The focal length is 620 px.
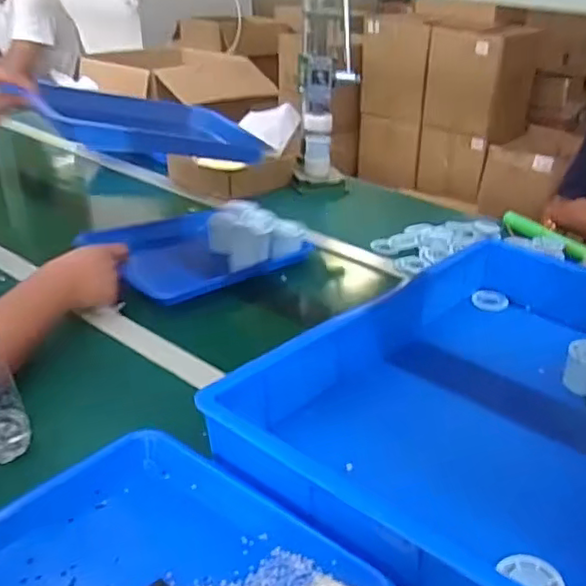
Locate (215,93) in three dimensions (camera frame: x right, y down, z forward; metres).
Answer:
(-0.271, -0.723, 2.432)

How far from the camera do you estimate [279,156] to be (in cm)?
141.4

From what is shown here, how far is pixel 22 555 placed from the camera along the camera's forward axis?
0.552 m

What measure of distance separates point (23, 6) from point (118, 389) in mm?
1982

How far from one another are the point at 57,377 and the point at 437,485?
46.8cm

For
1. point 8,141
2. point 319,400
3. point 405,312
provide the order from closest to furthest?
point 319,400
point 405,312
point 8,141

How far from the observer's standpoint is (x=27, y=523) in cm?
58.1

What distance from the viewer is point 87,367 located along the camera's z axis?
2.615 feet

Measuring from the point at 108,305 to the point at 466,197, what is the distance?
224.9 centimetres

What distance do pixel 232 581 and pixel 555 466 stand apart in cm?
32.8

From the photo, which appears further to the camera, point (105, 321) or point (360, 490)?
point (105, 321)

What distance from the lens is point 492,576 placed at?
0.412 meters

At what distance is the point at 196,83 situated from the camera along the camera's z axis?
8.098 ft

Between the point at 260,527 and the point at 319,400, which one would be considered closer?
the point at 260,527

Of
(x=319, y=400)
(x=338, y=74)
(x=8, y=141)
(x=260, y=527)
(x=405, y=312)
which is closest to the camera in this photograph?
(x=260, y=527)

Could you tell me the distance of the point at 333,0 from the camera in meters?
1.341

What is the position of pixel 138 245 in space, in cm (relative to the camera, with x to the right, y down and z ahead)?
(-25.2, -7.4, 108.6)

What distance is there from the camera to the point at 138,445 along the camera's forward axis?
0.648 m

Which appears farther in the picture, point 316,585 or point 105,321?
point 105,321

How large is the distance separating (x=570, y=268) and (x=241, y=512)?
63.2cm

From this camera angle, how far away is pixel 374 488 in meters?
0.664

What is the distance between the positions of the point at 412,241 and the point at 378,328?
40.0cm

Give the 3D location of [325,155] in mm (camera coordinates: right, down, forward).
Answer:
(79, -306, 1443)
